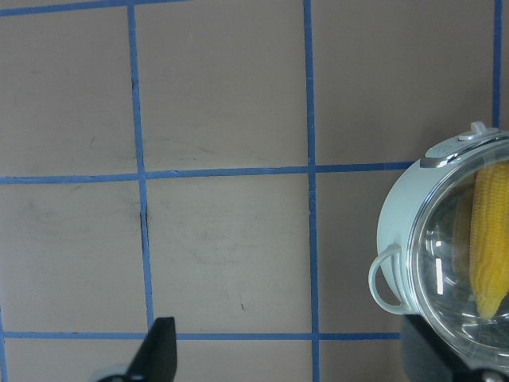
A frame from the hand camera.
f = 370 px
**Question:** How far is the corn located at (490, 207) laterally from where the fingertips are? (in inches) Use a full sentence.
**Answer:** In the left-right direction, the corn located at (490, 207) is displaced from the claw by 9.6in to the right.

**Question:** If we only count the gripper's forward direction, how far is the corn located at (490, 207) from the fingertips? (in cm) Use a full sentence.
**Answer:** Only counting the approach direction, the corn located at (490, 207) is forward of the fingertip plane by 24.5cm.

